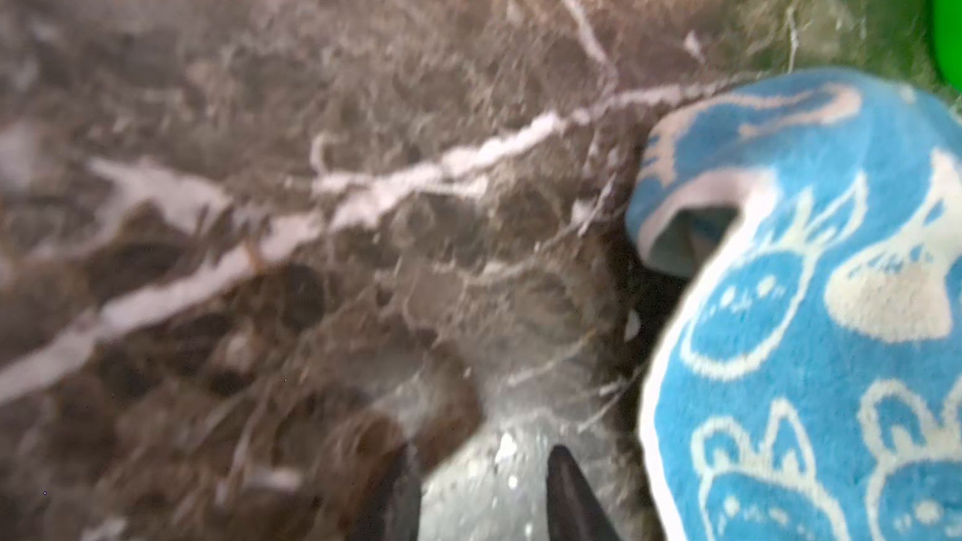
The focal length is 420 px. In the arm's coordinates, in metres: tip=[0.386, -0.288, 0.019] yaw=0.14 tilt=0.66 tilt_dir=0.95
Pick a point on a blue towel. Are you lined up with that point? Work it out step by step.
Blue towel: pixel (870, 427)
Where the gripper would land, going straight down: (455, 449)
Gap right in the image ≈ 0.132 m
Gap up in the image ≈ -0.010 m, ignoring height (the point only appears above the landing spot because of the viewpoint)
Image right, in the arm's axes = (cos(yaw), sin(yaw)) = (cos(0.14), sin(0.14)) = (0.990, 0.140)
Image up, in the arm's axes = (-sin(yaw), cos(yaw)) = (-0.140, 0.990)
Move = gap right × image right + gap up × image up = 0.132 × (0.990, 0.140) + (-0.010) × (-0.140, 0.990) = (0.132, 0.009) m
Goal = tip + move = (0.386, -0.288) + (0.132, 0.009) = (0.518, -0.279) m
Length of the move = √(0.132² + 0.009²) = 0.132 m
Lined up (within 0.02 m)? 0.132 ≥ 0.02, so no
